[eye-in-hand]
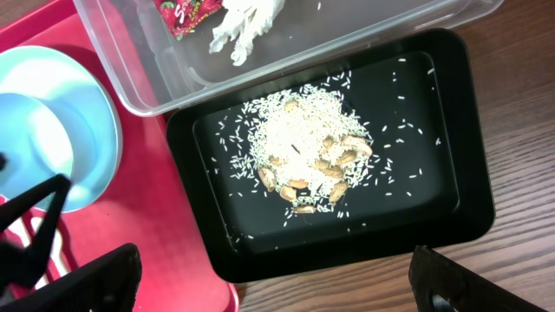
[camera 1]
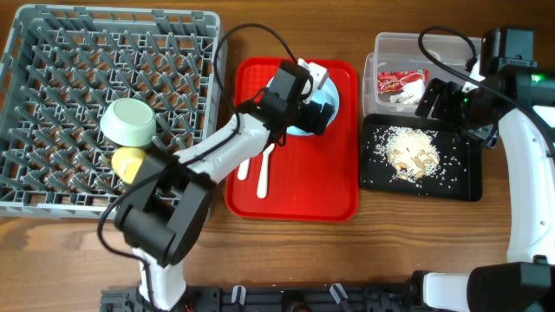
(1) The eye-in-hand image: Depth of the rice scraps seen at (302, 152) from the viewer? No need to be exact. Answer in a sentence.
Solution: Seen from the camera, the rice scraps seen at (302, 152) lie at a depth of 284 mm.
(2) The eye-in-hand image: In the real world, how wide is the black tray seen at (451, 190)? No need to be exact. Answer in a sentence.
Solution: The black tray seen at (451, 190) is approximately 271 mm in width.
